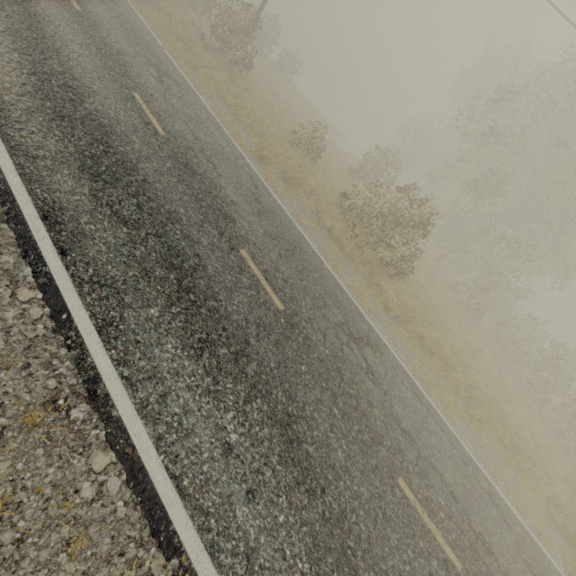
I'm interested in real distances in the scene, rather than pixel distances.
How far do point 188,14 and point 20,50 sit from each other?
18437mm

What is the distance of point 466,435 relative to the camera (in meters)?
9.10

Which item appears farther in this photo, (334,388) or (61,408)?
(334,388)

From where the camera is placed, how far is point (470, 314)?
58.1ft

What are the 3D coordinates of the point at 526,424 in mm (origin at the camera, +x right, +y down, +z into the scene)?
(10222, 5833, 12320)

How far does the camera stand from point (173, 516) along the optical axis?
3.27 meters

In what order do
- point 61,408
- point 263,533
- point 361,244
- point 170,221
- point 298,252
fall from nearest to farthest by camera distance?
point 61,408 → point 263,533 → point 170,221 → point 298,252 → point 361,244

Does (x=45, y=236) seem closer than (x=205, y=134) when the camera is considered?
Yes

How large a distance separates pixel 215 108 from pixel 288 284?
9.65 metres

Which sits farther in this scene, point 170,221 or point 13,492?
point 170,221

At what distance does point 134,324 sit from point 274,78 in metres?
28.4

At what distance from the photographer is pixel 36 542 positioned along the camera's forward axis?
8.73 ft

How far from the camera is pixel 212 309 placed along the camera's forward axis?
209 inches

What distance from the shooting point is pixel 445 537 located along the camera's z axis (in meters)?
5.49

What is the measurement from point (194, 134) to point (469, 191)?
51.0 ft

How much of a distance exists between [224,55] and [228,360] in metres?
20.9

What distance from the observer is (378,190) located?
45.8ft

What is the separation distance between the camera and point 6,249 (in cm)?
396

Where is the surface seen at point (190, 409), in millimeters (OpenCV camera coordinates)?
(-1368, 1709, 4035)

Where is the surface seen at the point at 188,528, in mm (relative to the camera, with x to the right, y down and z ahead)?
(-1133, 2743, 3281)

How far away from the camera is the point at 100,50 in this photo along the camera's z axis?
27.7ft

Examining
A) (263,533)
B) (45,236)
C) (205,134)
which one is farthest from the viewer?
(205,134)
